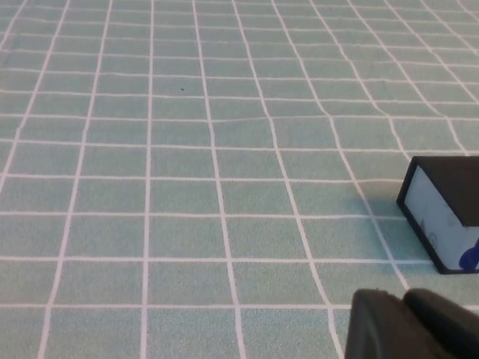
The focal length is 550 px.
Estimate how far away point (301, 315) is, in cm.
28.7
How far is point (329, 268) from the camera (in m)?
0.32
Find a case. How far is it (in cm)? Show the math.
Pixel: (442, 213)
Endpoints: (437, 156), (437, 268)
Span in pixels = 268 - 156 = 112 px
Physical span: about 7.1 cm
Depth = focal length * physical span / span in pixels = 550 * 7.1 / 112 = 34.9 cm
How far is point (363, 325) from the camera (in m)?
0.10
